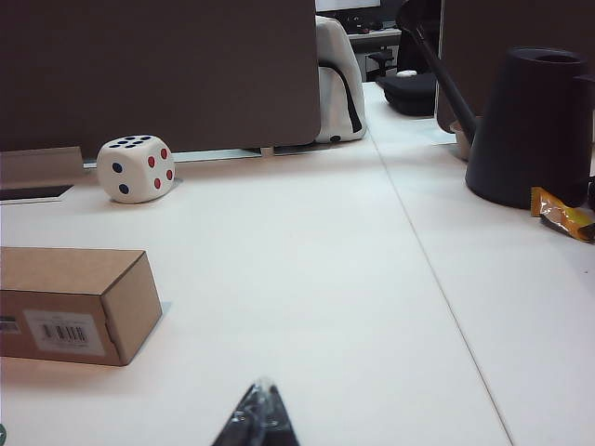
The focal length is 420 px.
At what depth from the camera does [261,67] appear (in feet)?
2.241

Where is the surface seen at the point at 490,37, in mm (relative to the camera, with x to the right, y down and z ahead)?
(284, -279, 643)

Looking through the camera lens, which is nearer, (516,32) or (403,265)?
(403,265)

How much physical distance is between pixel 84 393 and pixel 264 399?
0.439 ft

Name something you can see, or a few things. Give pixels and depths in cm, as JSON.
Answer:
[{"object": "black watering can", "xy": [535, 125], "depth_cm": 48.2}]

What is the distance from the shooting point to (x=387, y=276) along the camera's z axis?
41.1cm

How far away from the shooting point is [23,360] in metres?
0.342

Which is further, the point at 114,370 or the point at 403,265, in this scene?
the point at 403,265

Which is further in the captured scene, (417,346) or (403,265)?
(403,265)

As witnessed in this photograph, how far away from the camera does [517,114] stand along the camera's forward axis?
0.492 m

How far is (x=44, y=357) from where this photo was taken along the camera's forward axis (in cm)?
33.9

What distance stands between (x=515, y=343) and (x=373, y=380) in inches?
4.51

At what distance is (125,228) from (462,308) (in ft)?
1.375

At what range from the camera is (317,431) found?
265 millimetres

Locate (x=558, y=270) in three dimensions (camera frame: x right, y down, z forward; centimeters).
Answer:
(24.0, 4.6, 39.9)

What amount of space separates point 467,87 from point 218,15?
0.403 m

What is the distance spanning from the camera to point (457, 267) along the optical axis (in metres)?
0.415

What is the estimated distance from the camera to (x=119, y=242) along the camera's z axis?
0.515 metres
